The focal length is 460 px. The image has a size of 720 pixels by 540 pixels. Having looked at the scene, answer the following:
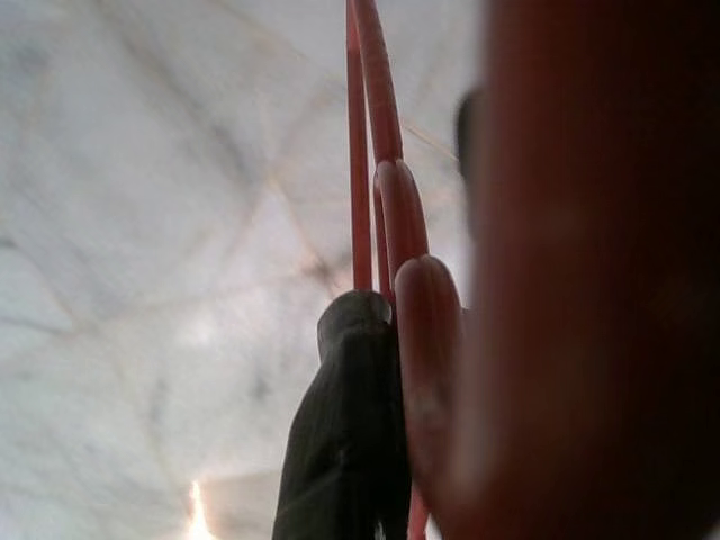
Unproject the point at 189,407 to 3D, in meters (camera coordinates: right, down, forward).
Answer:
(-0.274, 0.216, 0.721)

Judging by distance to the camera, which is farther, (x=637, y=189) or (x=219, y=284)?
(x=219, y=284)

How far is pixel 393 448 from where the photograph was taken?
2.80 inches

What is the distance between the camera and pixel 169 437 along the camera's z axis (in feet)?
2.443

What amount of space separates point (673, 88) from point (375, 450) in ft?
0.336

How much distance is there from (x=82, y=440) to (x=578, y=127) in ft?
2.973

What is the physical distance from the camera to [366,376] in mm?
77

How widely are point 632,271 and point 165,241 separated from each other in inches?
24.99

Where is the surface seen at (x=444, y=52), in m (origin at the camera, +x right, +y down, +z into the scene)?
(0.094, -0.252, 0.526)

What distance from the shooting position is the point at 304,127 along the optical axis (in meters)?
0.567

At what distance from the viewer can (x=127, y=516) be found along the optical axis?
2.688 ft

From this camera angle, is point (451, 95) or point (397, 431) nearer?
point (397, 431)

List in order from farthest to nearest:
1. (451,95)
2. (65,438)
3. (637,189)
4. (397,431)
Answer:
(65,438) → (451,95) → (637,189) → (397,431)

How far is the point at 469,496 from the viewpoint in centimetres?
7.6

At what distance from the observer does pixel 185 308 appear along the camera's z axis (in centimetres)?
66.6

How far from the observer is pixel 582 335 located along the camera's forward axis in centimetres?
8.6

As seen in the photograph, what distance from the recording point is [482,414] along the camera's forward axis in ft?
0.274

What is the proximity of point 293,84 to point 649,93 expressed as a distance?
0.508 metres

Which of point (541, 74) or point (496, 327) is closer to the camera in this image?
point (496, 327)

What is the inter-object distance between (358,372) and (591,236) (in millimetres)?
57

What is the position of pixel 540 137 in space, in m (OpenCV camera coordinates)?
(0.042, -0.031, 0.107)

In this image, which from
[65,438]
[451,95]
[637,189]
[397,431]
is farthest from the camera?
[65,438]
